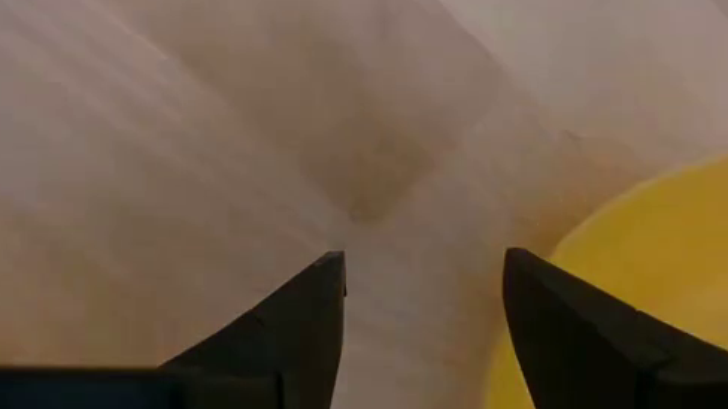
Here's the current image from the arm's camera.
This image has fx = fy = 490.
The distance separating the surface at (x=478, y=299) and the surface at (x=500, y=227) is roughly 2.1 cm.
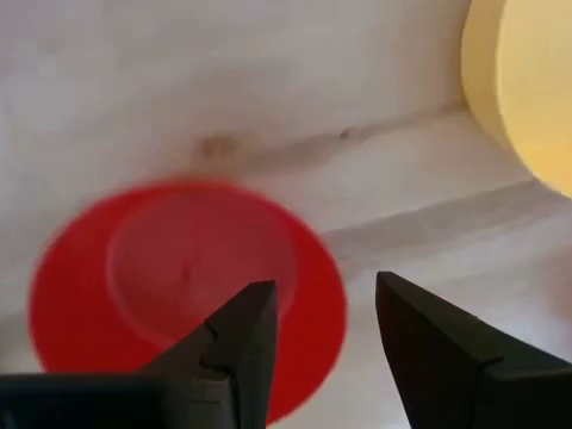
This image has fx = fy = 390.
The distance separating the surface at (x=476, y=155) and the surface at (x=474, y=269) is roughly 6.1 cm.
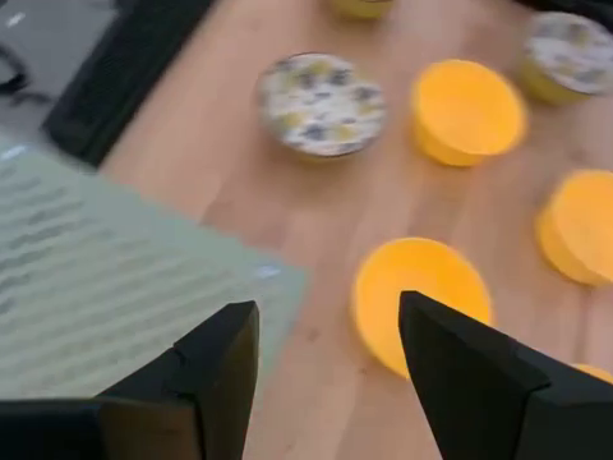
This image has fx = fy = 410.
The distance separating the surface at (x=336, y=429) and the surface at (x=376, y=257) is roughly 14.5 cm.
